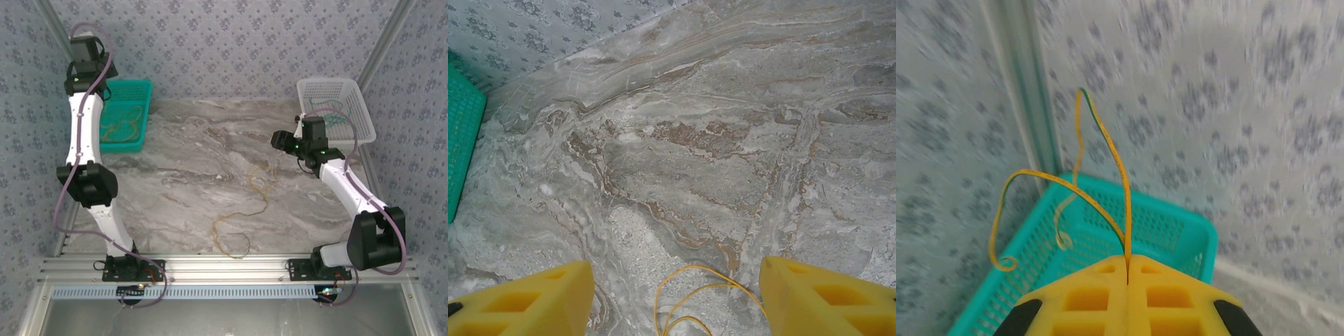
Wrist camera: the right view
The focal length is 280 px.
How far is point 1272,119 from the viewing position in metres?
0.27

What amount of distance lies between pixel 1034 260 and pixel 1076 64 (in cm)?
28.1

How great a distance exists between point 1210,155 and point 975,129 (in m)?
0.27

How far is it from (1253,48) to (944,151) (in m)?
0.30

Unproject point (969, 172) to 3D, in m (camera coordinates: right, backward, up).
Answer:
(-0.173, -0.306, -0.005)

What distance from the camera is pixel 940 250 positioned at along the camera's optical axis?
0.30 meters

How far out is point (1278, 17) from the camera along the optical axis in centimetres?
20.7

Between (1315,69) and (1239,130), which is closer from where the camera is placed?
(1315,69)

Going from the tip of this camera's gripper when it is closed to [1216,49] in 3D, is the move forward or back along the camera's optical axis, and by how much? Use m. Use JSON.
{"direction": "forward", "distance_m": 0.147}

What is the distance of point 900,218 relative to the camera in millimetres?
243

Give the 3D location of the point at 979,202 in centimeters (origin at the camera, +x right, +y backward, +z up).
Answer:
(-17.8, -33.8, -4.2)

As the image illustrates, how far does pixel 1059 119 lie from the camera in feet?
1.25

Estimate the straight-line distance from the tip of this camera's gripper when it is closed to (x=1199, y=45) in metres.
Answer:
0.22

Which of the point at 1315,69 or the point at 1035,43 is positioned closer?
the point at 1315,69

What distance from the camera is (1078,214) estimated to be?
1.586ft

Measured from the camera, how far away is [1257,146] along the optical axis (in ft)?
0.97

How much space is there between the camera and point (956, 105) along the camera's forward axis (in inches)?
10.28

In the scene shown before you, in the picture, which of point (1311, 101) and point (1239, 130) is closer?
point (1311, 101)

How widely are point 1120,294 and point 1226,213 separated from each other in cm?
36.0

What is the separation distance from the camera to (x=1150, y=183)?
1.338 feet

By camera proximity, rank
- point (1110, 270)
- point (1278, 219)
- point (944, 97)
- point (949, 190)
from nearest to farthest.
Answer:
1. point (1110, 270)
2. point (944, 97)
3. point (949, 190)
4. point (1278, 219)

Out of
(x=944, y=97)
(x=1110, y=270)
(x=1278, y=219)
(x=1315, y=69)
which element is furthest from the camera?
(x=1278, y=219)

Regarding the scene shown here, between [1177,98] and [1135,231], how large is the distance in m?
0.26

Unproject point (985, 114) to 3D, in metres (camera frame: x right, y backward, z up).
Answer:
(-0.152, -0.302, 0.060)

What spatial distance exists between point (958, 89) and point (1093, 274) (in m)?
0.26

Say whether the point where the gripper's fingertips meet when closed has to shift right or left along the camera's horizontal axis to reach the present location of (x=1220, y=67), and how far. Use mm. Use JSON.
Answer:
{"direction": "right", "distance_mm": 87}

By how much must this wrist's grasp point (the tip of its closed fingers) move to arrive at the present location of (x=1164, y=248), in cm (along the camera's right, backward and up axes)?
(6.8, -37.2, -10.0)
